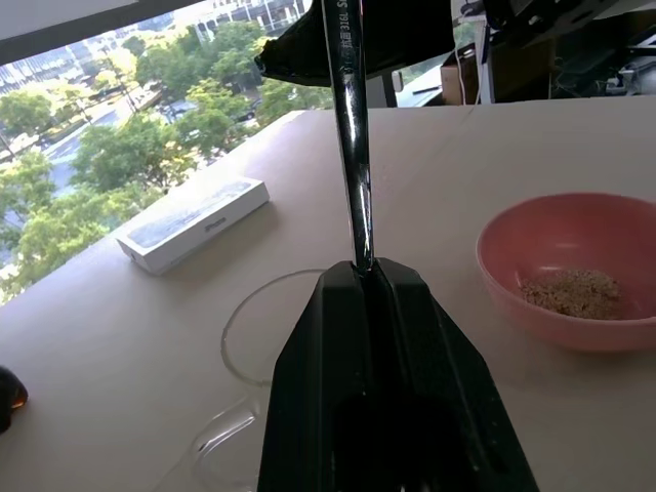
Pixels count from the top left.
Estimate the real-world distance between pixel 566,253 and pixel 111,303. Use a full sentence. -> Measured point to point, pixel 566,253 and pixel 111,303 are 16.8 inches apart.
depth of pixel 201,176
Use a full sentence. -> Relative to the camera, pixel 201,176 sits at a depth of 23.9 inches.
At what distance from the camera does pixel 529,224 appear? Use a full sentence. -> The distance from the camera to pixel 529,224 comes out to 11.5 inches.
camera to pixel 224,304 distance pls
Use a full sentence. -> The distance from the camera to pixel 224,304 comes out to 14.6 inches.
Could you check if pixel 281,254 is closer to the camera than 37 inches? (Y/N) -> Y
